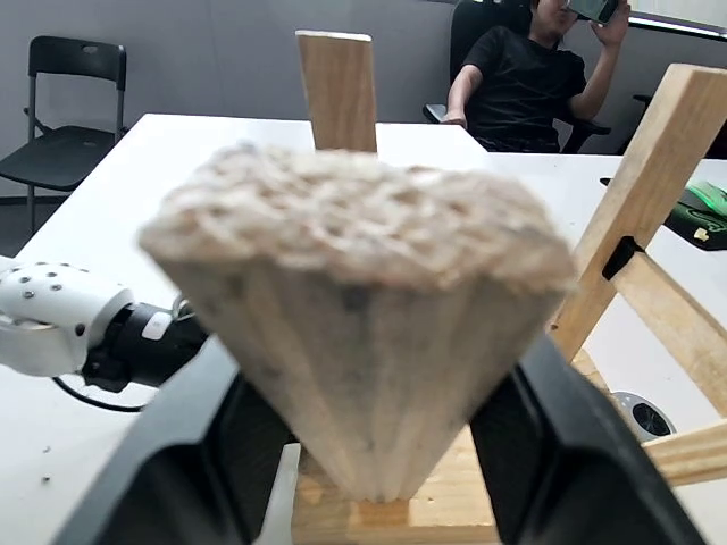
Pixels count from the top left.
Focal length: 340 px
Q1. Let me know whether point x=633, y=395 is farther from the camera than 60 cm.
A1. No

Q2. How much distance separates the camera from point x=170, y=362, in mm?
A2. 207 mm

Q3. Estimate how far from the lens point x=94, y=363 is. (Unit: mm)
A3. 202 mm

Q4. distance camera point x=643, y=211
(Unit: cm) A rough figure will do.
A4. 15 cm

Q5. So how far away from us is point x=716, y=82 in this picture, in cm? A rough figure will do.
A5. 12 cm

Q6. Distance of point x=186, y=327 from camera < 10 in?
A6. Yes

